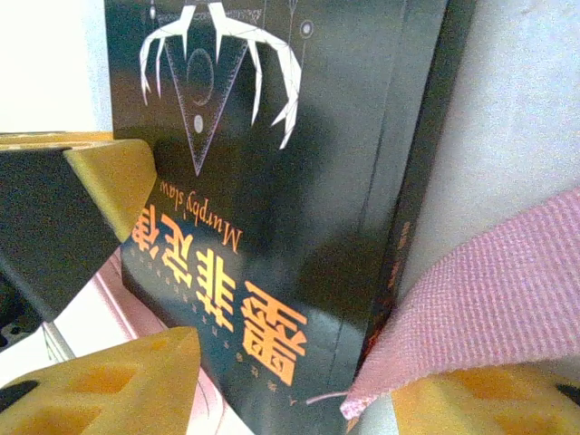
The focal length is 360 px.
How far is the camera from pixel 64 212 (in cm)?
11.0

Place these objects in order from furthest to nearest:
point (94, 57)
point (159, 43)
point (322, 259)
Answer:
point (94, 57), point (159, 43), point (322, 259)

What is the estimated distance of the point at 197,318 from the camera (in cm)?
14.7

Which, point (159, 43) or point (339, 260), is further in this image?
point (159, 43)

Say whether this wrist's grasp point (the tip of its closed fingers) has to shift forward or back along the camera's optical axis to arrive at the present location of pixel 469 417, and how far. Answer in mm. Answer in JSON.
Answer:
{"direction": "back", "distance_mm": 39}

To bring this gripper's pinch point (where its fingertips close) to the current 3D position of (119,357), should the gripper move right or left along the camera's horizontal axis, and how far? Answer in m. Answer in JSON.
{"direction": "left", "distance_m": 0.036}

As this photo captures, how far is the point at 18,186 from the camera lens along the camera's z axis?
0.10 meters

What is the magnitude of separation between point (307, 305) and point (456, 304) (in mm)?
38

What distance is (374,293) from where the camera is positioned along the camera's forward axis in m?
0.08

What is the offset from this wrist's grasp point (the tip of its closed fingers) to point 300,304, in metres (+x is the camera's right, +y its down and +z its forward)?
(0.002, -0.010, 0.005)

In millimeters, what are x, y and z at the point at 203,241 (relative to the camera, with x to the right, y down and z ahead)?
(-31, 9, 129)

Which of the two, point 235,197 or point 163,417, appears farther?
point 235,197

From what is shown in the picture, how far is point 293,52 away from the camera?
82 millimetres

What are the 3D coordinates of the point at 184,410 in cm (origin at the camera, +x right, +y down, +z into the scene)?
(-2.5, 4.6, 8.4)

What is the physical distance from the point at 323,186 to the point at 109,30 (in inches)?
4.84

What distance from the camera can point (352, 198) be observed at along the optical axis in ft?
0.26

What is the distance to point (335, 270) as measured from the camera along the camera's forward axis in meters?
0.09

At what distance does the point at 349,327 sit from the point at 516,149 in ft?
0.17

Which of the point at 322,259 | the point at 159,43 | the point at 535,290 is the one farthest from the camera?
the point at 159,43

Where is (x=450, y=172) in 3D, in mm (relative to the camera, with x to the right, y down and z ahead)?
(35, -10, 76)

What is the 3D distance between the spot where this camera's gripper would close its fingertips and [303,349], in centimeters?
1.1

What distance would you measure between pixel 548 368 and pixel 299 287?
57 millimetres

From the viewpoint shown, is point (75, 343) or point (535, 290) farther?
point (75, 343)

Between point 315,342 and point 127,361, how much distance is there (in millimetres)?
49

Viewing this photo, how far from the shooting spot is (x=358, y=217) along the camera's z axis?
3.09 inches

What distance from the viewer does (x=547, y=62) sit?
61 mm
